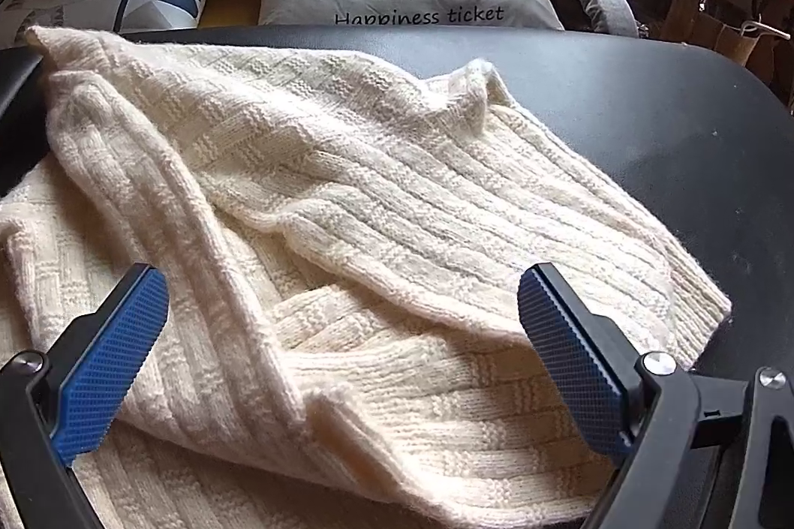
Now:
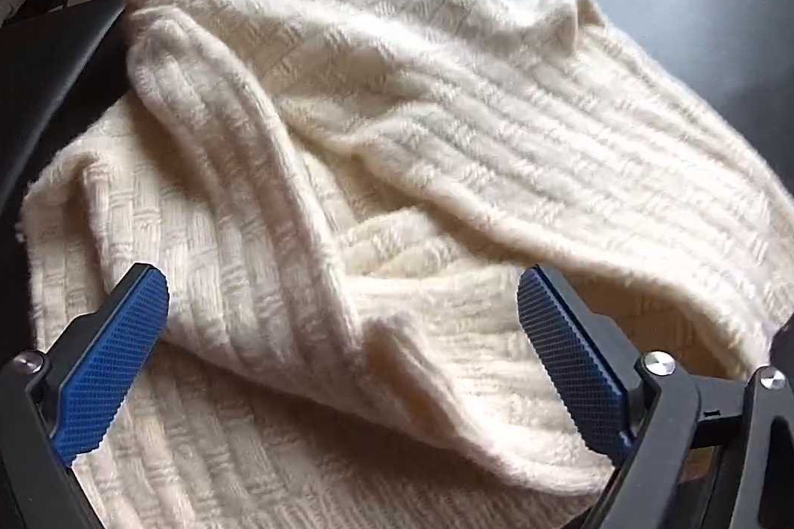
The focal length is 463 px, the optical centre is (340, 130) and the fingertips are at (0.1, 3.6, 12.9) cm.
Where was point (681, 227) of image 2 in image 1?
[587, 294]
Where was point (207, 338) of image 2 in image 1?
[149, 413]
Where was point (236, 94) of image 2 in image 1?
[162, 171]
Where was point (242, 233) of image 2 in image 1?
[174, 311]
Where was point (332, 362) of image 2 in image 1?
[278, 434]
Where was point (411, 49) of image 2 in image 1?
[328, 131]
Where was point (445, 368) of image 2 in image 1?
[381, 431]
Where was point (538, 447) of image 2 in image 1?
[473, 493]
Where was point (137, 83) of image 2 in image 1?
[59, 150]
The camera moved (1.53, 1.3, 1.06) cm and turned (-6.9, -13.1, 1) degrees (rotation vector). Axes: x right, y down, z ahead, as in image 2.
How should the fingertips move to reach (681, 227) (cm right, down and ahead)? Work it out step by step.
Same point in image 1: (587, 294)
Lens distortion: too large to triangulate
Depth by eye ≈ 14.7 cm
Right of the camera ≈ 13.8 cm
Down from the camera ≈ 4.0 cm
Offset = (right, down, depth) − fingertips = (13.8, 4.0, 14.7) − (0.1, 3.6, 12.9) = (13.7, 0.4, 1.8) cm
If I closed now, would that point be between the fingertips? no
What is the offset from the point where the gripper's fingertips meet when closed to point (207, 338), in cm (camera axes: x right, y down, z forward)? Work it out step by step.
Same point in image 1: (149, 413)
Lens distortion: too large to triangulate
Depth by eye ≈ 16.5 cm
Right of the camera ≈ -5.3 cm
Down from the camera ≈ 8.3 cm
Offset = (right, down, depth) − fingertips = (-5.3, 8.3, 16.5) − (0.1, 3.6, 12.9) = (-5.4, 4.7, 3.6) cm
If I closed now, would that point be between the fingertips? no
